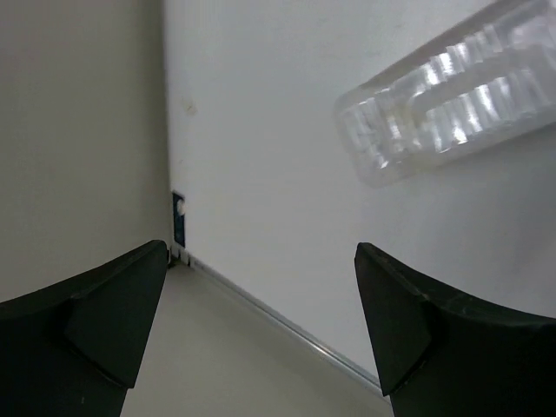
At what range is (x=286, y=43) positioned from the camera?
367 millimetres

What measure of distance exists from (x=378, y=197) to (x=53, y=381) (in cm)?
33.1

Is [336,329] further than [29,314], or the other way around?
[336,329]

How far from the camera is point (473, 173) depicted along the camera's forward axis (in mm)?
295

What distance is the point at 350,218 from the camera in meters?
0.390

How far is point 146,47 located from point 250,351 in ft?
1.625

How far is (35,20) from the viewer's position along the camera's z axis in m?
0.382

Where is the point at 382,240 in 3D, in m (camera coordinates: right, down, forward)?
(0.122, 0.031, 0.373)

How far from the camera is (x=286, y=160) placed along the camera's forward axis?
16.51 inches

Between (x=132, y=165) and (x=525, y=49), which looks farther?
(x=132, y=165)

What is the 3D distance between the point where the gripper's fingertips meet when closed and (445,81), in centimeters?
21.0

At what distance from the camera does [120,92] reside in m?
0.489

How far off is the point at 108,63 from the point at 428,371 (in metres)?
0.521

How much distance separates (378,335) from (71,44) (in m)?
0.485

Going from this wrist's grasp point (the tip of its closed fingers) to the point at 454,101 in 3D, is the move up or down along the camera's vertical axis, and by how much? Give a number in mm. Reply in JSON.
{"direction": "up", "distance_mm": 100}

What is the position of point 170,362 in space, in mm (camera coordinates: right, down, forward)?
(-155, 232, 521)

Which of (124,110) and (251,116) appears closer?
(251,116)

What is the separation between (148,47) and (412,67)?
40.2cm

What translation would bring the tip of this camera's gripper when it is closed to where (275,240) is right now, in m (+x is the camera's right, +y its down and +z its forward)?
(0.012, 0.023, 0.328)

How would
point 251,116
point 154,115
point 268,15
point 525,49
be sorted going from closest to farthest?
point 525,49 < point 268,15 < point 251,116 < point 154,115

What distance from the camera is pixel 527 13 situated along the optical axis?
240 mm

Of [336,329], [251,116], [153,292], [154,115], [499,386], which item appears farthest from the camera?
[154,115]

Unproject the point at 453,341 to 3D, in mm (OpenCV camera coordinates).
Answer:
(36, 26, 67)

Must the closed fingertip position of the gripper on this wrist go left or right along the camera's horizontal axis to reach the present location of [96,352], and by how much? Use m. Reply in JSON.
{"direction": "left", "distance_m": 0.043}

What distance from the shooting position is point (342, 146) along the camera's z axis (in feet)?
1.200

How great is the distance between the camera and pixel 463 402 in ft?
0.223

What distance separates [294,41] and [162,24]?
229mm
